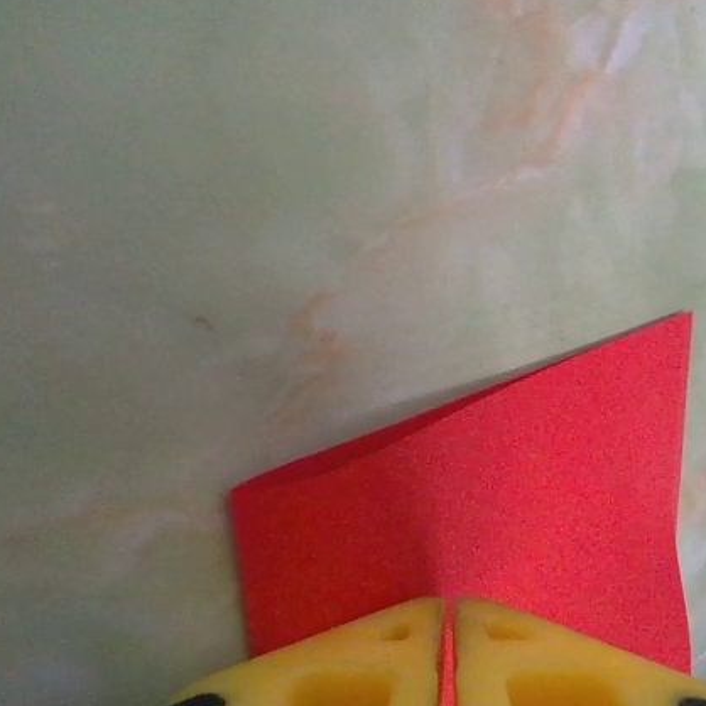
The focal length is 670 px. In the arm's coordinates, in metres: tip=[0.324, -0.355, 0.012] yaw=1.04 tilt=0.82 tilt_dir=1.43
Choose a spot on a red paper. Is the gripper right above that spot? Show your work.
Red paper: pixel (527, 495)
Spot straight below the gripper: (446, 588)
Error right in the image: about 0.016 m
Error up in the image: about 0.010 m
Image right, in the arm's axes = (cos(yaw), sin(yaw)) = (cos(1.04), sin(1.04)) = (0.506, 0.862)
Image up, in the arm's axes = (-sin(yaw), cos(yaw)) = (-0.862, 0.506)
Move = error right * image right + error up * image up = 0.016 * (0.506, 0.862) + 0.010 * (-0.862, 0.506) = (-0.001, 0.019) m
New position = tip + move = (0.324, -0.355) + (-0.001, 0.019) = (0.323, -0.336) m
Length of the move = sqrt((-0.001)^2 + 0.019^2) = 0.019 m
Lined up (within 0.02 m)? 0.019 < 0.02, so yes
